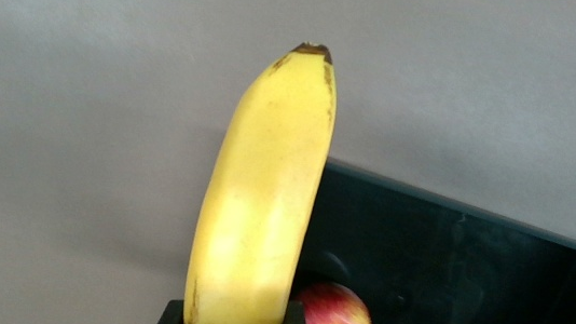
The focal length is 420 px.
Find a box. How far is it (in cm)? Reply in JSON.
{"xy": [472, 273], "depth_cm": 40.7}
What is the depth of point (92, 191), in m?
0.389
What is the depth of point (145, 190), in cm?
38.9
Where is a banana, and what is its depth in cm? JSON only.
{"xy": [257, 230], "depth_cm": 13.5}
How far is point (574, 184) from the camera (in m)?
0.386
